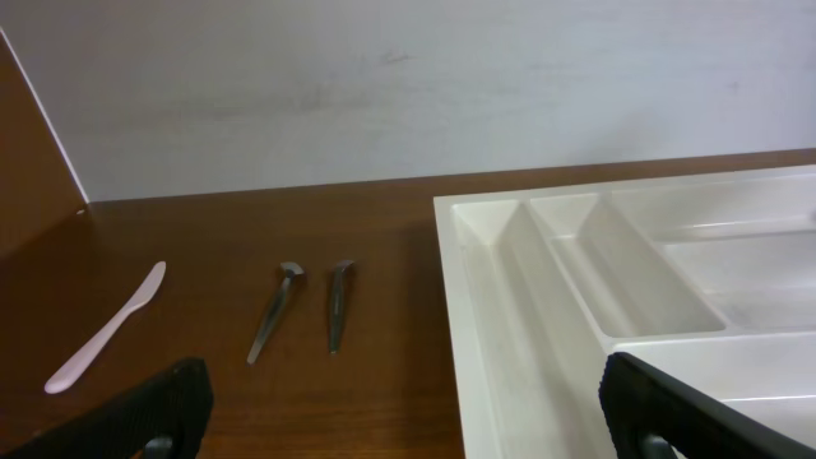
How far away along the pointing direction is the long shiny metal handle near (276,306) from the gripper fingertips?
9.7 inches.
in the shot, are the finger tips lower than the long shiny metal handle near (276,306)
Yes.
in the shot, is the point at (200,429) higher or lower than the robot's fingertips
Lower.
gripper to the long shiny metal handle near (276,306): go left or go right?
Left.
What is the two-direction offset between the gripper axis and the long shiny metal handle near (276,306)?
4.9 inches left, 6.4 inches down.
